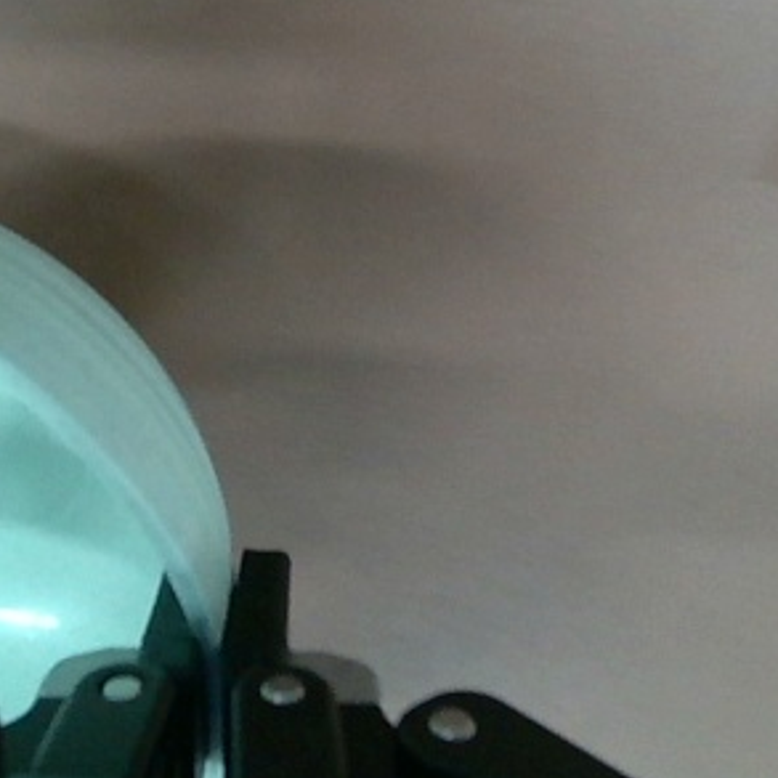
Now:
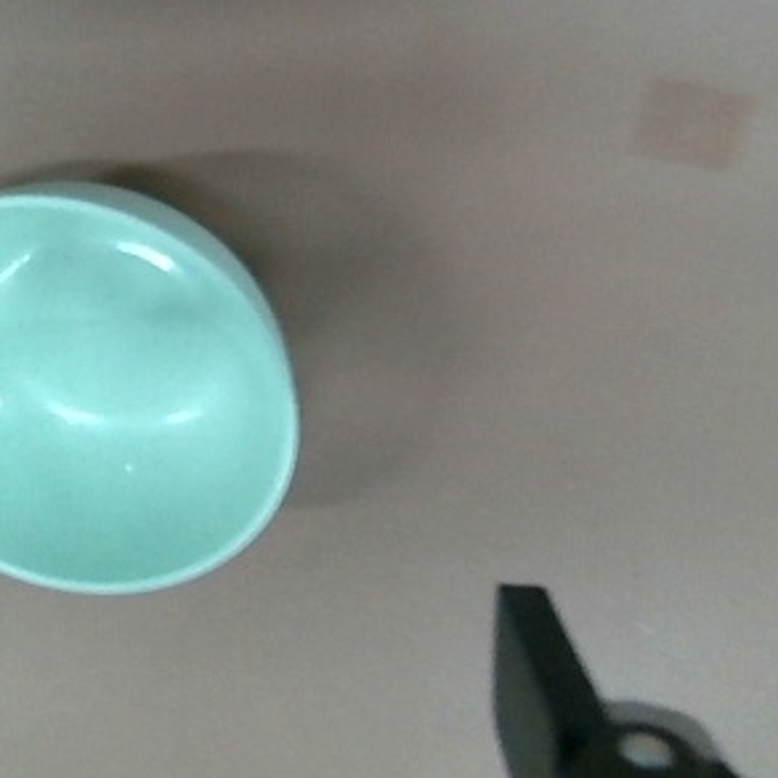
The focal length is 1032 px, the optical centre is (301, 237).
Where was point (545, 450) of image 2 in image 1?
[554, 625]
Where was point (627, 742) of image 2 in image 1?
on the gripper
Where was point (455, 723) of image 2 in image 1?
out of view
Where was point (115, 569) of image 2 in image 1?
out of view
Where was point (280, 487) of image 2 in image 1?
hidden
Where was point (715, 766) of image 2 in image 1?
on the gripper
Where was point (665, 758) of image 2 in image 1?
on the gripper
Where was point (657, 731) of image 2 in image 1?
on the gripper
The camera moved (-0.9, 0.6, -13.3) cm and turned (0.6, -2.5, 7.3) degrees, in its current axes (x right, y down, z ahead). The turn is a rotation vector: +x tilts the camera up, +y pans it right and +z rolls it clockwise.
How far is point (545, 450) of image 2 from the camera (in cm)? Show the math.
Same point in image 1: (554, 625)
Lens distortion: small
Without the rotation = (554, 625) rotated by (-0.6, 2.5, -7.3) degrees = (652, 604)
Shift in y = 604 - 450 = 154 px
Pixels from centre = 604 - 237 = 367 px
Depth = (focal length * move down - pixels from centre * move ahead) / shift = (1032 * 0.6 - 367 * (-13.3)) / 154 = (619.2 - (-4881.1)) / 154 = 5500.3 / 154 = 35.7 cm
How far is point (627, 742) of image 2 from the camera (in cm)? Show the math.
Same point in image 1: it moves with the camera, so can't triangulate
Depth by eye ~ 10.8 cm
